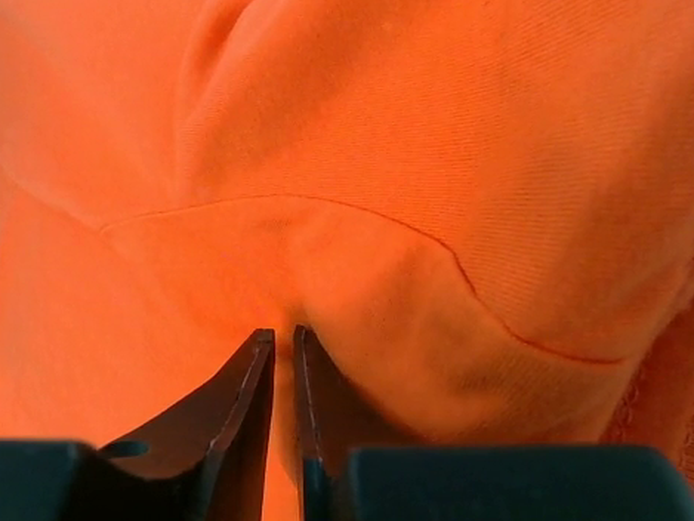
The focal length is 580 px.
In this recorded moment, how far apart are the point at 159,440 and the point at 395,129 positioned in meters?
0.07

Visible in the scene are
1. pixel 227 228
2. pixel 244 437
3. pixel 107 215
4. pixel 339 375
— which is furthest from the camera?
pixel 107 215

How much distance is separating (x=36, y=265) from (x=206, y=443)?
0.26 m

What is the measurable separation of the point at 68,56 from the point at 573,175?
0.23 meters

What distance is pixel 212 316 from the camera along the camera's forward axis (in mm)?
177

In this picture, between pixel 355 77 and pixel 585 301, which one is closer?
pixel 585 301

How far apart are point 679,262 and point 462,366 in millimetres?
38

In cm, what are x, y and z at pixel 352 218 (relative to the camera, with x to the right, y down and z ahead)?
(0.1, -0.9, 12.5)

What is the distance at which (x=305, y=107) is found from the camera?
13.3cm

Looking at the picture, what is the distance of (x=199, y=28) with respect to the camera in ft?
0.55

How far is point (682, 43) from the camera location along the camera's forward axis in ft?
0.27

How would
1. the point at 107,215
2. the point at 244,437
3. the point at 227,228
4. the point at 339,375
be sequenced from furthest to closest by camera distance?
the point at 107,215 → the point at 227,228 → the point at 339,375 → the point at 244,437

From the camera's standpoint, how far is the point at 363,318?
120 mm

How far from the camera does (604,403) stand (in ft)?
0.31

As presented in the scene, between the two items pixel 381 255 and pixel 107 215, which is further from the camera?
pixel 107 215

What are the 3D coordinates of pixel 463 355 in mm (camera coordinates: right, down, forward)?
(20, 17, 103)

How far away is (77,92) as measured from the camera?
0.24 m

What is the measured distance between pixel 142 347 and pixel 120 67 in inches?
4.15

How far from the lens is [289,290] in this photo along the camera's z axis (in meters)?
0.15

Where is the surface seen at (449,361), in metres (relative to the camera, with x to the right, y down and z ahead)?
(0.018, 0.018, 0.106)

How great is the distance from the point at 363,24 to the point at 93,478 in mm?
108

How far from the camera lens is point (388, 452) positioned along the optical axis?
33 mm

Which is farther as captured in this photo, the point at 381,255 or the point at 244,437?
the point at 381,255
